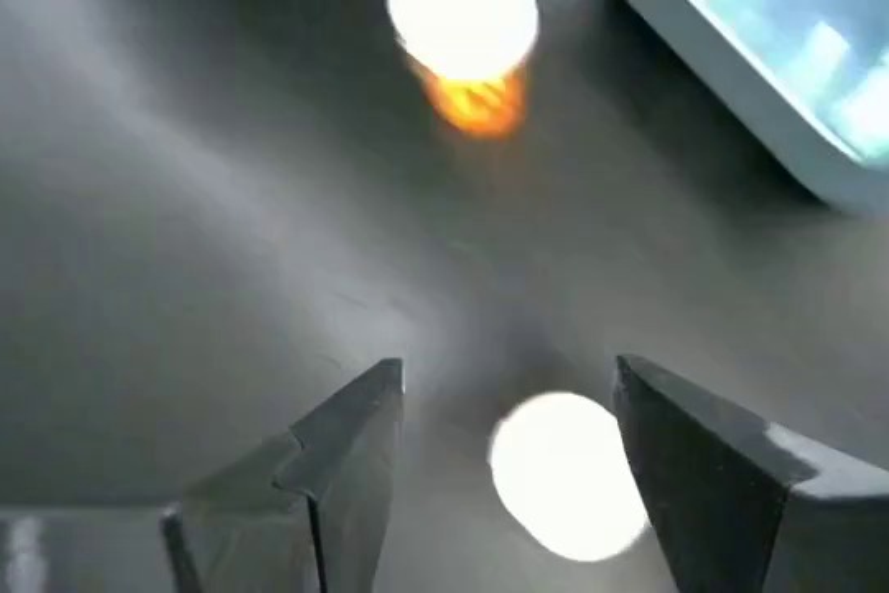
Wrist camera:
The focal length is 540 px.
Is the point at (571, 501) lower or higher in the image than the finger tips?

Lower.

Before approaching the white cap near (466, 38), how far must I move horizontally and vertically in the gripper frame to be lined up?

Left: 1.1 cm; up: 7.5 cm.

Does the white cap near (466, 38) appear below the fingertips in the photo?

No.

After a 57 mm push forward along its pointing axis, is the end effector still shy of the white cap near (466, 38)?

Yes.

